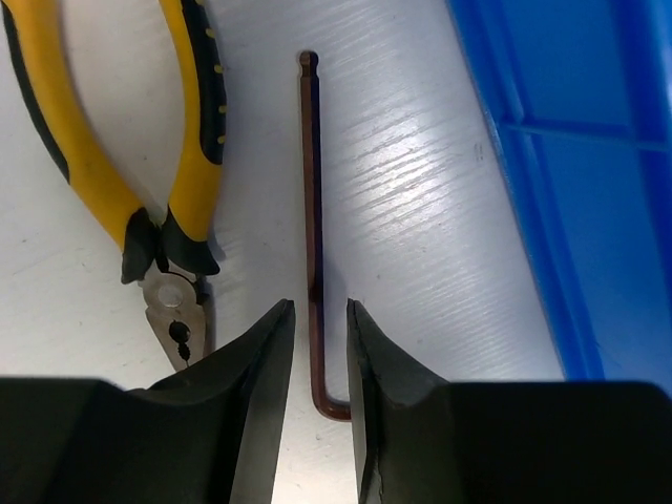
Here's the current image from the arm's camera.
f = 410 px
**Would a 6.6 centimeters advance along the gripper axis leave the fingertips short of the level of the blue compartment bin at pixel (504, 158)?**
No

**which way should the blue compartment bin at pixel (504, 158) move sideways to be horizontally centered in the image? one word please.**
Left

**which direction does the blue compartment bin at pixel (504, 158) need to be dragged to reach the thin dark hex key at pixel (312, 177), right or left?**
Left

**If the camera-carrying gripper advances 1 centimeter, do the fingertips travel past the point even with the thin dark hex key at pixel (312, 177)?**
No

